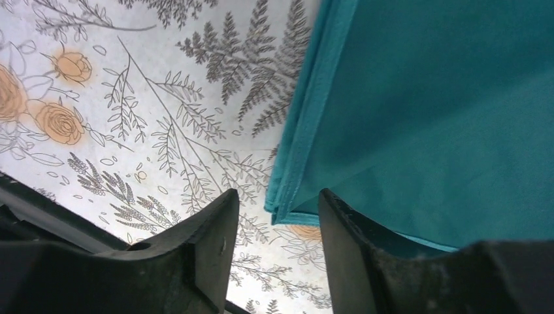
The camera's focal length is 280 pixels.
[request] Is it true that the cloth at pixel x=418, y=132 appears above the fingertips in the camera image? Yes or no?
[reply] yes
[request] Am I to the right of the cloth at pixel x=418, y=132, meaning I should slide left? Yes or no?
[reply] no
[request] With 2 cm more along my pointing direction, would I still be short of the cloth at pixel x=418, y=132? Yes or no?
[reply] yes
